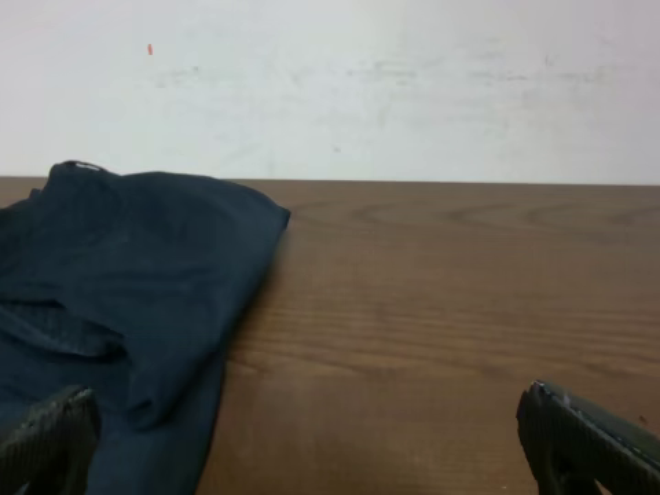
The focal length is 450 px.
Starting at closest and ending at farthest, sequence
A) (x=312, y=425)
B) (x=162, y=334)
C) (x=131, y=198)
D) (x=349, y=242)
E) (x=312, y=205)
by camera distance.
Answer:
(x=162, y=334)
(x=312, y=425)
(x=131, y=198)
(x=349, y=242)
(x=312, y=205)

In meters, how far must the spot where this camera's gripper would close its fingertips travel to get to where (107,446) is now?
0.182

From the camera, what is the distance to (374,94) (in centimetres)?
55.2

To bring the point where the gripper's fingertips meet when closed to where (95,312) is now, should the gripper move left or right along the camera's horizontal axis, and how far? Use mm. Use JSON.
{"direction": "left", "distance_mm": 121}

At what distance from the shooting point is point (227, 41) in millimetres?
517

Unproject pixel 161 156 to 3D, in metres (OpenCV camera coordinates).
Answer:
(-0.225, -0.122, 0.586)

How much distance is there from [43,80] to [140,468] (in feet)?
1.696

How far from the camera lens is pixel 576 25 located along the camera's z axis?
52.1 cm

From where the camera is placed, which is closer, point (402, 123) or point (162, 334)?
point (162, 334)

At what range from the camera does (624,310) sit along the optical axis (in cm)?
39.5

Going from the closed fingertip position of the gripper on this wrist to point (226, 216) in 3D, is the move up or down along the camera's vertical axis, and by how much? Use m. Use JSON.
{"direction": "up", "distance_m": 0.060}

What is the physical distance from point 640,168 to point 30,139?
818 mm

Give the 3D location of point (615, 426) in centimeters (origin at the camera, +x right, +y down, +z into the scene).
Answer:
(4.6, 2.9, 7.3)

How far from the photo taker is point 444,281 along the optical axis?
42.1cm

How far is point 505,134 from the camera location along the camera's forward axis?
58.4 centimetres

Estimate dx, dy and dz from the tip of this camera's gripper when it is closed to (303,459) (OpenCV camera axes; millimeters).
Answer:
(-11, 91, 165)

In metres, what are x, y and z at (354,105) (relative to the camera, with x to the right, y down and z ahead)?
(0.029, -0.177, 0.558)

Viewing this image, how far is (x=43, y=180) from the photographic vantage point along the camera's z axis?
581 millimetres

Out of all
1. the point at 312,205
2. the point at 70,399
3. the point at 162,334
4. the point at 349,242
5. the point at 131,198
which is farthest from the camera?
the point at 312,205

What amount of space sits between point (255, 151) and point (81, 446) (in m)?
0.530

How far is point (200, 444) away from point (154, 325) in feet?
0.237

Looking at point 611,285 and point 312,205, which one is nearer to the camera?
point 611,285

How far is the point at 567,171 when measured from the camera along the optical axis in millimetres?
616

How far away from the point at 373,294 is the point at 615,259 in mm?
264

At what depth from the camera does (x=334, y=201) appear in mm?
556

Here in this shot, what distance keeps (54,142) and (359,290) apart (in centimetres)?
46.2

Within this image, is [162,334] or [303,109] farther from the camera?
[303,109]
